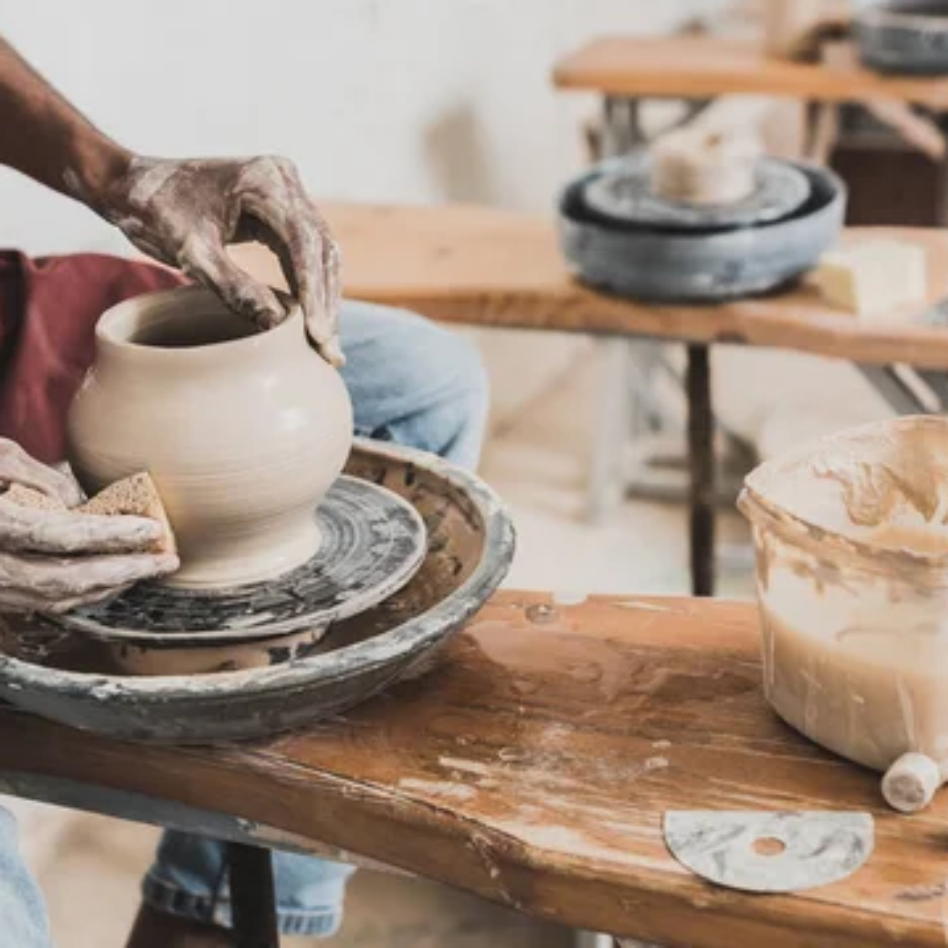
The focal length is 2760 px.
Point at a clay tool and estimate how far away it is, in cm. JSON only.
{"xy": [769, 848], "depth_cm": 148.4}
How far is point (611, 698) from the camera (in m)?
1.64
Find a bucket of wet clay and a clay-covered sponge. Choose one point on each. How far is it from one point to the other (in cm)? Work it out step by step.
Bucket of wet clay: at (928, 590), depth ~ 148.1 cm
Clay-covered sponge: at (109, 503), depth ~ 160.7 cm
Gap across the image ~ 45.5 cm
Depth gap = 160.7 - 148.1 = 12.6 cm
Distance = sqrt(gap across the image**2 + depth gap**2) = sqrt(45.5**2 + 12.6**2) = 47.2 cm
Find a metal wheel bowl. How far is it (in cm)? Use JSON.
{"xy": [262, 664], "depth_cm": 160.9}
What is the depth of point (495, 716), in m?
1.63
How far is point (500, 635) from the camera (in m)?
1.73
